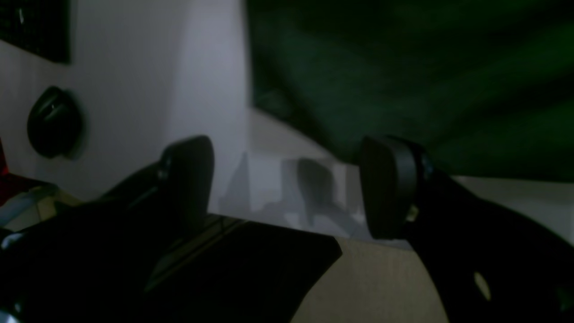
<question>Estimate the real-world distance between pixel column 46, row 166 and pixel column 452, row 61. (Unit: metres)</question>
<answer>0.587 metres</answer>
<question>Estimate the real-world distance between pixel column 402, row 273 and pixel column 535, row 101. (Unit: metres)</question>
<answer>1.045 metres</answer>
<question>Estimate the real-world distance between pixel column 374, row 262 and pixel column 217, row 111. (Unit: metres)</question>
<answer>1.028 metres</answer>
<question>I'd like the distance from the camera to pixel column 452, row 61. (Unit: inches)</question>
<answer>4.6 inches</answer>
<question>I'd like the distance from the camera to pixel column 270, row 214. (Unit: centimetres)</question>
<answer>19.9 centimetres</answer>
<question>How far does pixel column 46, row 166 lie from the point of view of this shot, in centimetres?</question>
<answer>41.6 centimetres</answer>
